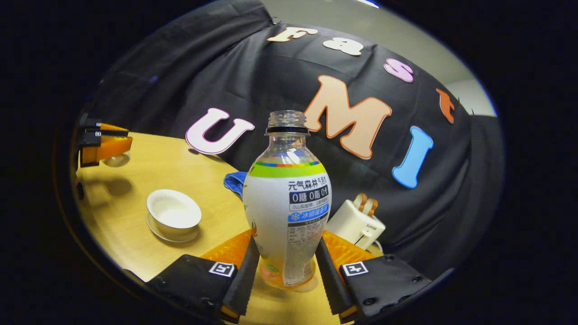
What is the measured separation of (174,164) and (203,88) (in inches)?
23.55

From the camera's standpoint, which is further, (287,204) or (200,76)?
(200,76)

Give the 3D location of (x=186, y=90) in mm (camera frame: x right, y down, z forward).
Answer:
(-623, -525, 601)

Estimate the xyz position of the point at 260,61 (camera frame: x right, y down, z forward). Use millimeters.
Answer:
(-180, -762, 688)

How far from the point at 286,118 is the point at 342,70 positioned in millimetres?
764

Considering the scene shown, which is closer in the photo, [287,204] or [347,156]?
[287,204]

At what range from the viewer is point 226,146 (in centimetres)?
67.8

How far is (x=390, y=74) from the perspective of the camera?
0.500 m

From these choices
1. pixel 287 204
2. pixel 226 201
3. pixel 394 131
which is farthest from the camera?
pixel 394 131

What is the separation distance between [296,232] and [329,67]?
2.739 ft

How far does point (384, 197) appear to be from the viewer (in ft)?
1.897

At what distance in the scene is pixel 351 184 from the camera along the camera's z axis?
2.047 feet

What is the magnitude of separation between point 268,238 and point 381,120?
70.2 cm

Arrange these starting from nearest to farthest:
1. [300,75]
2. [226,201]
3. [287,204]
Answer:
[287,204]
[226,201]
[300,75]

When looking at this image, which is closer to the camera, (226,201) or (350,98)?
(226,201)

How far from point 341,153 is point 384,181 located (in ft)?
0.881

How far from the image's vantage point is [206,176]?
48.9 centimetres

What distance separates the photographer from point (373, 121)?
1.809 ft

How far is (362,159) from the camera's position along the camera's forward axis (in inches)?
23.44

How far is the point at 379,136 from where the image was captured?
0.560 metres

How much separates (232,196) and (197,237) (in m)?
0.254

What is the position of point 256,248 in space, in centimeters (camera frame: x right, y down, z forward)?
(-2.7, 7.8, 10.1)

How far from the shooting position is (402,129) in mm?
525
